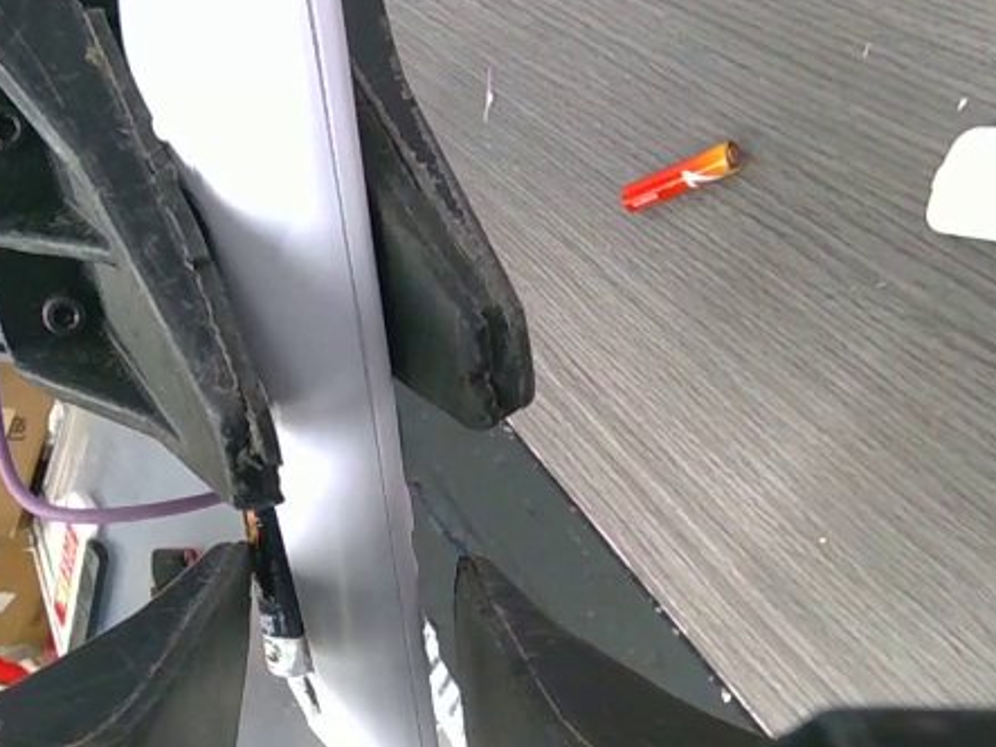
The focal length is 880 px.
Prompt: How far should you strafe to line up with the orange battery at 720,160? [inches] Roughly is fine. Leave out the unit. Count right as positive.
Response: +5

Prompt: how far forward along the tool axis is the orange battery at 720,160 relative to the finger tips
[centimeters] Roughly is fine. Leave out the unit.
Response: 17

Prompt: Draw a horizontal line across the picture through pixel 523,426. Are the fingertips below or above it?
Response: below

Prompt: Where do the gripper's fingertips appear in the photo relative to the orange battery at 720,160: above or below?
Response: below

